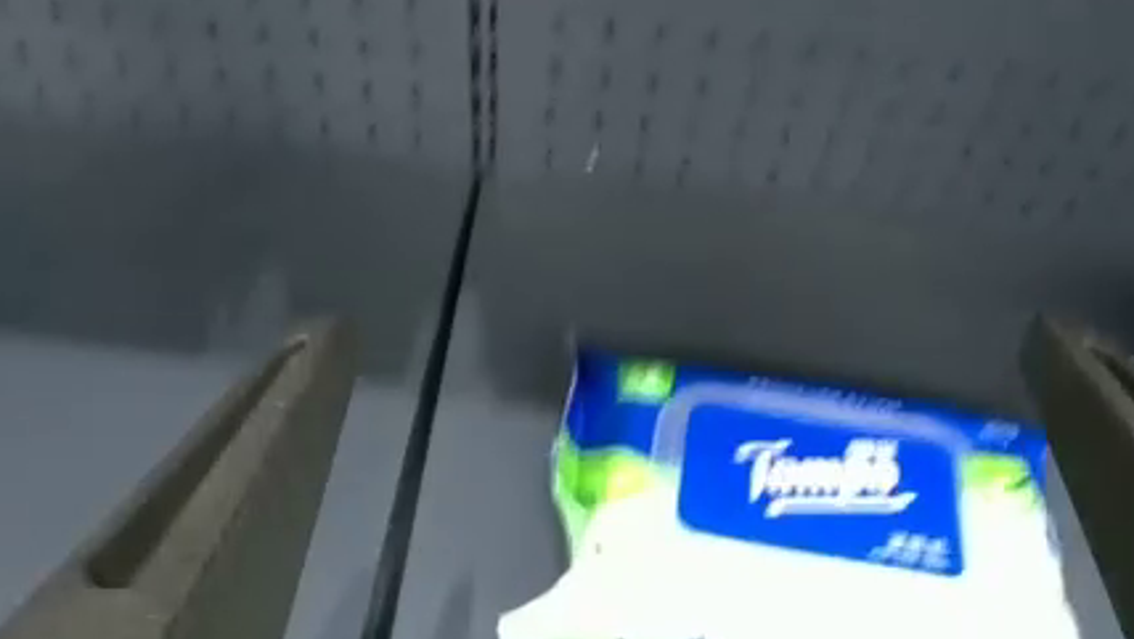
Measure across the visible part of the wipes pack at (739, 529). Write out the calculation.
True span ≈ 17.4 cm
Edges: (554, 495), (1060, 588)
Apparent span = sqrt((1060 - 554)^2 + (588 - 495)^2) = 514 px
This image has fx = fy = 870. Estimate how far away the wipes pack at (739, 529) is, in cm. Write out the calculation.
Distance from the camera = focal length * true span / apparent span = 870 * 17.4 / 514 = 29.5 cm
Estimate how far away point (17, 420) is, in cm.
34.1
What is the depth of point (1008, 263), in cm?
47.2
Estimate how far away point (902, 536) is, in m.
0.287
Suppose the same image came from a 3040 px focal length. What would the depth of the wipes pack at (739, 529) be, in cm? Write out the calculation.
Distance from the camera = focal length * true span / apparent span = 3040 * 17.4 / 514 = 102.9 cm
